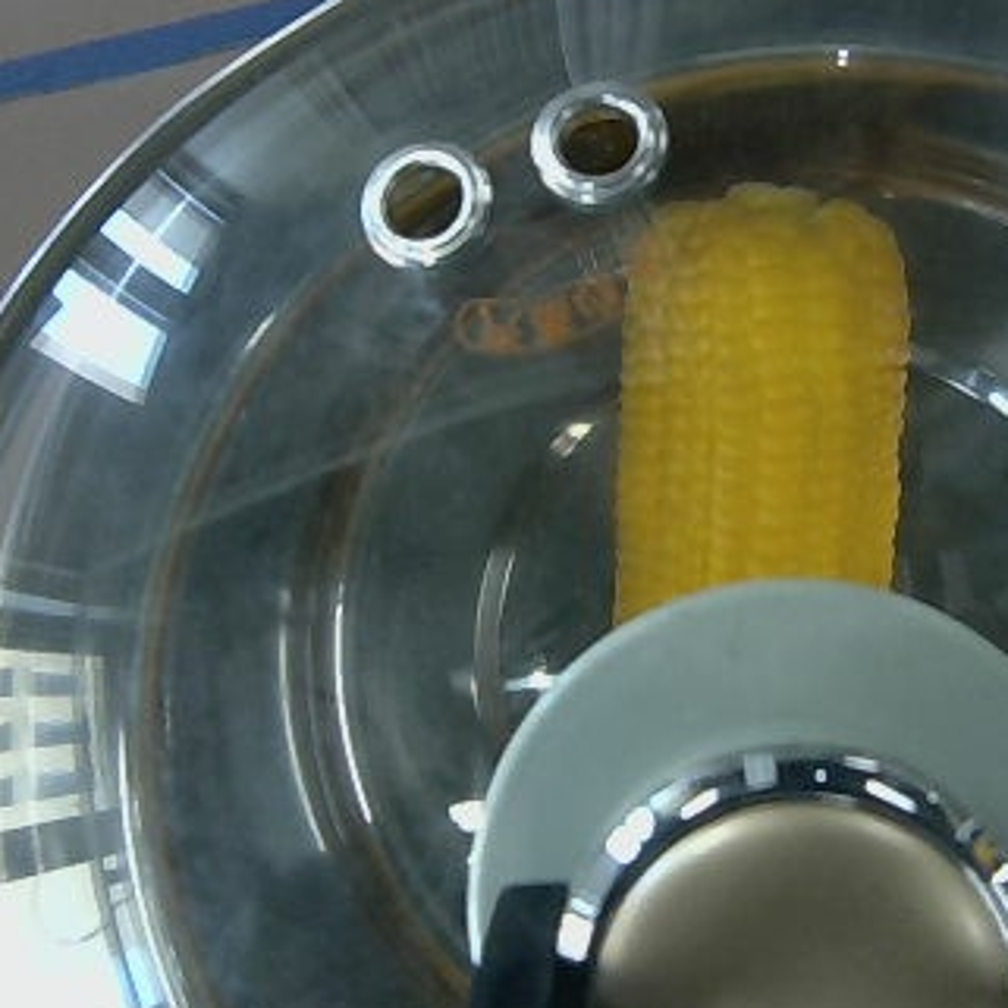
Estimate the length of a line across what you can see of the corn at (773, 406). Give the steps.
Real span ≈ 4.7 cm
Edges: (624, 400), (903, 412)
Span in pixels = √((903 − 624)² + (412 − 400)²) = 279 px
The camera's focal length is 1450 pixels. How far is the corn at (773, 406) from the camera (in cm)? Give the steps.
Depth = focal length × real span / span in pixels = 1450 × 4.7 / 279 = 24.4 cm
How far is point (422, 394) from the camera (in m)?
0.251
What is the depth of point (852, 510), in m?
0.240
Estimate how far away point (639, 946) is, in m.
0.135
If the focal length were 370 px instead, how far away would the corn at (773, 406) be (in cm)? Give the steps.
Depth = focal length × real span / span in pixels = 370 × 4.7 / 279 = 6.2 cm
